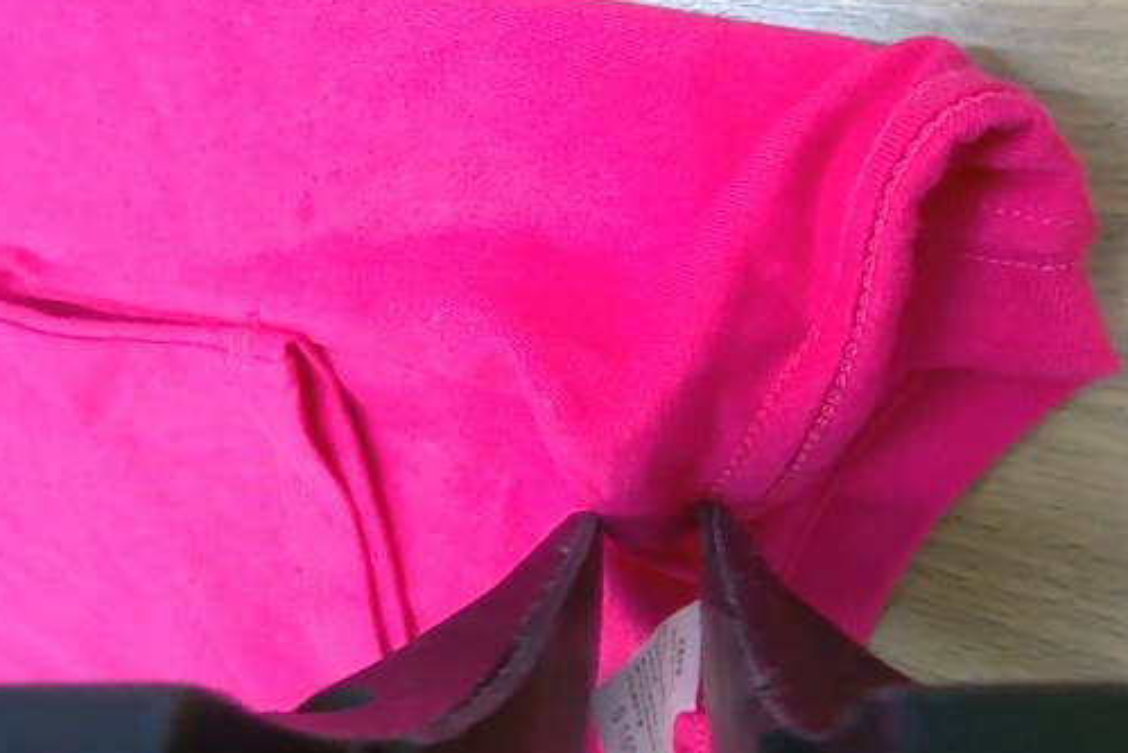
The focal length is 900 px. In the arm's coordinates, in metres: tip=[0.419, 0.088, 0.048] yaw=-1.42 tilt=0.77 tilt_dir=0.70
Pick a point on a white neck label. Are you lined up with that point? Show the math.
White neck label: pixel (649, 713)
Spot straight below the gripper: (649, 529)
Gap right in the picture ≈ 0.005 m
Gap up in the picture ≈ -0.029 m
Picture right, in the arm's axes = (cos(yaw), sin(yaw)) = (cos(-1.42), sin(-1.42)) = (0.150, -0.989)
Picture up, in the arm's axes = (-sin(yaw), cos(yaw)) = (0.989, 0.150)
Move = gap right × picture right + gap up × picture up = 0.005 × (0.150, -0.989) + (-0.029) × (0.989, 0.150) = (-0.028, -0.009) m
Goal = tip + move = (0.419, 0.088) + (-0.028, -0.009) = (0.391, 0.079) m
Length of the move = √((-0.028)² + (-0.009)²) = 0.029 m
Lined up (within 0.02 m)? 0.029 ≥ 0.02, so no
